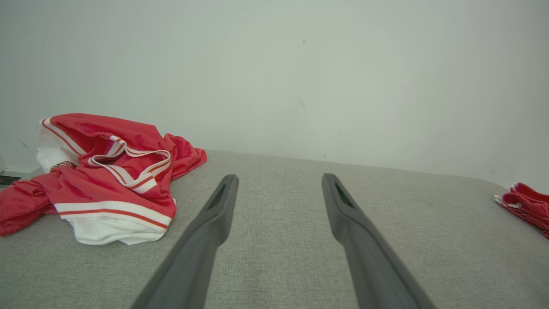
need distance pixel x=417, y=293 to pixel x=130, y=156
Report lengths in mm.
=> 328 millimeters.
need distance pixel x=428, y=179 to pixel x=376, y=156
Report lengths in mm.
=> 307 millimeters.
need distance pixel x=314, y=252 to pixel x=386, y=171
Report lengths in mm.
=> 322 millimeters.
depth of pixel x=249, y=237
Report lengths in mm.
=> 235 millimeters.
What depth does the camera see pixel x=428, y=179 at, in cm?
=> 47.3 centimeters.
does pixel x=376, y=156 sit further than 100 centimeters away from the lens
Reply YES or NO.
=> NO.
